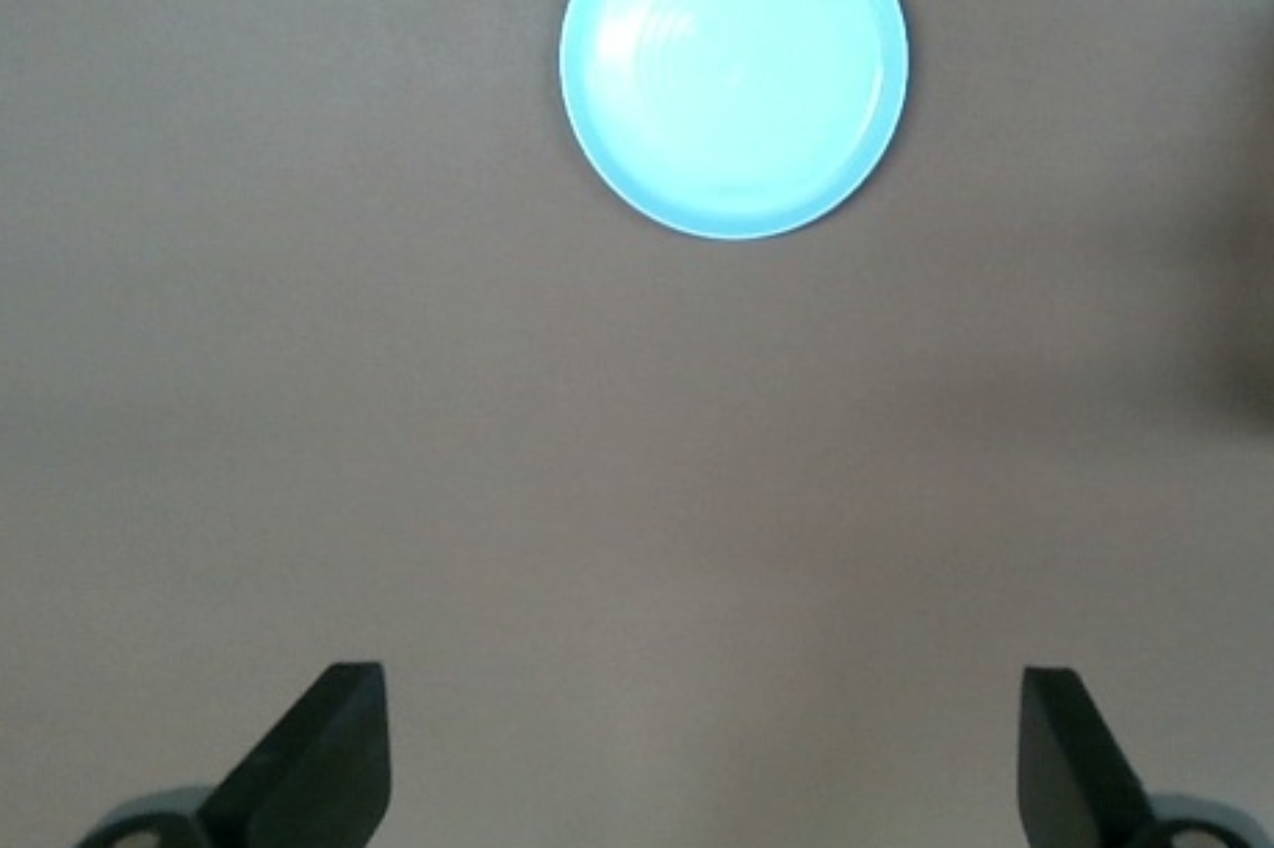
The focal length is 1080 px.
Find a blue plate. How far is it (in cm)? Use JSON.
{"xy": [735, 48], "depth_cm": 58.0}
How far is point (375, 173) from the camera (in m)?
0.61
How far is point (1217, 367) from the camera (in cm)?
61.1
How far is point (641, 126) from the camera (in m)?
0.59
